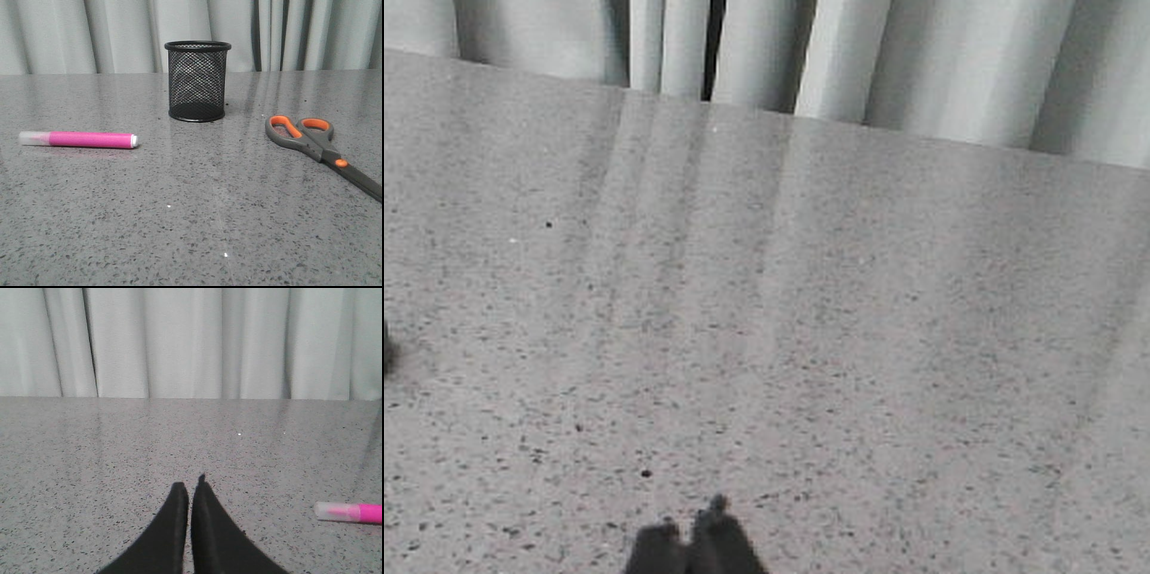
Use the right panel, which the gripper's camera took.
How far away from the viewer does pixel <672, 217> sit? About 17.1 inches from the camera.
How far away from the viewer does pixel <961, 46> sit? About 26.0 inches from the camera.
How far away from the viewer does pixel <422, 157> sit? About 17.7 inches from the camera.
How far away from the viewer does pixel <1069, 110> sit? About 27.1 inches from the camera.
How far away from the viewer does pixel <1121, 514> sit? About 11.1 inches from the camera.
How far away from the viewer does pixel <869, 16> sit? About 25.6 inches from the camera.
